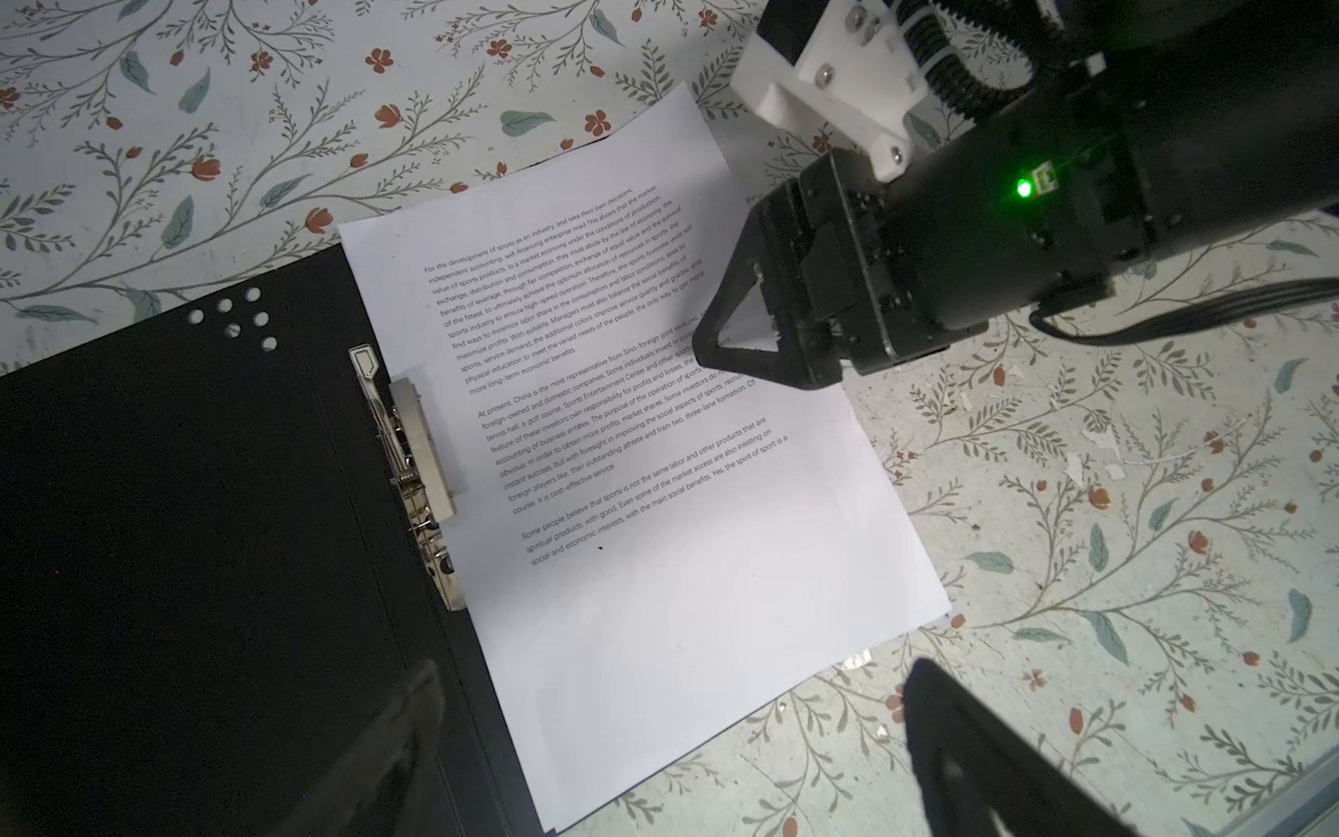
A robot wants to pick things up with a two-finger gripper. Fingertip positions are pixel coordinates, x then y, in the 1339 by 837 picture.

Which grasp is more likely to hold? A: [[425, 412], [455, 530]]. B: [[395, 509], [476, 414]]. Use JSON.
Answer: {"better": "B", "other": "finger_hits_object"}

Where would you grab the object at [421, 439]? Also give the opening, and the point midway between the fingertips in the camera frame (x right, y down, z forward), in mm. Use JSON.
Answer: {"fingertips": [[403, 467], [464, 439]], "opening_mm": 32, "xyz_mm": [-118, 16, 235]}

